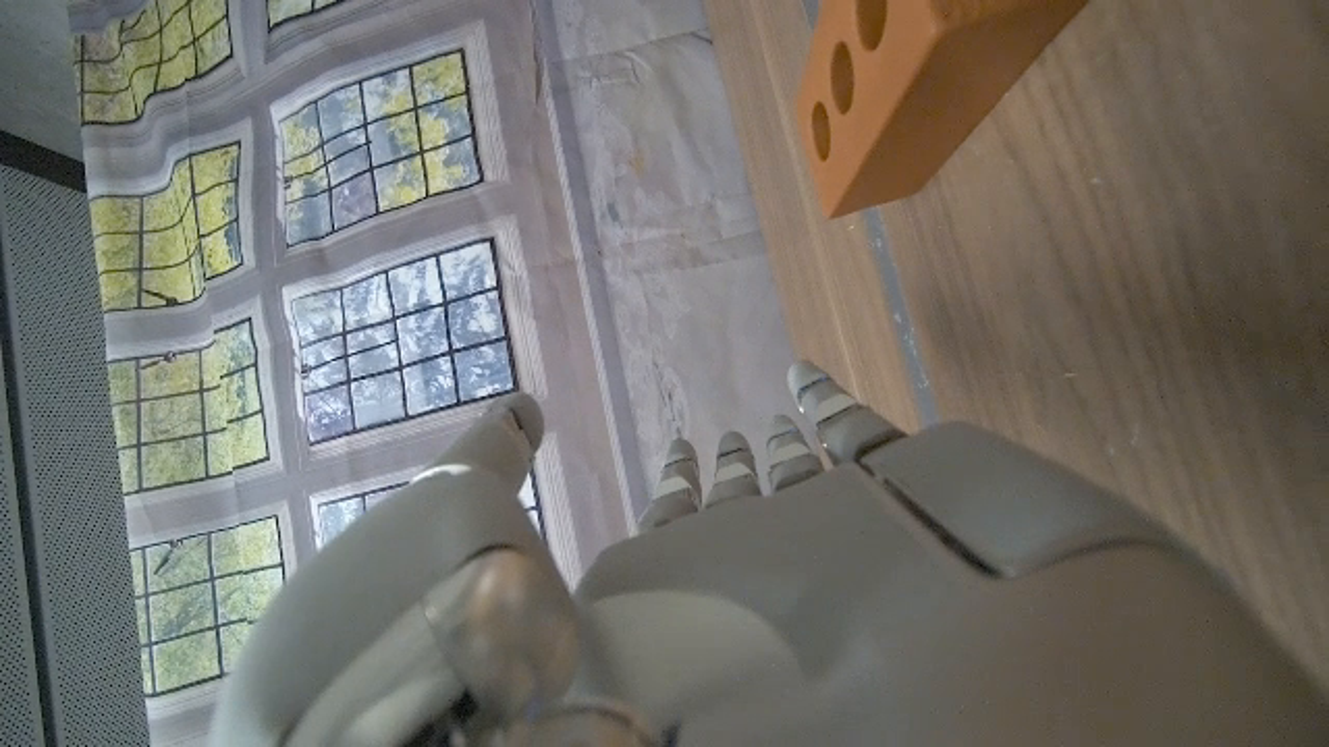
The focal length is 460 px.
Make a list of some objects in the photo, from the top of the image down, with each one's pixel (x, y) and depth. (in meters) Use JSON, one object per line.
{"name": "orange brick", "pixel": [889, 90], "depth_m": 0.130}
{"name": "window print curtain", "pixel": [316, 233], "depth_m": 0.566}

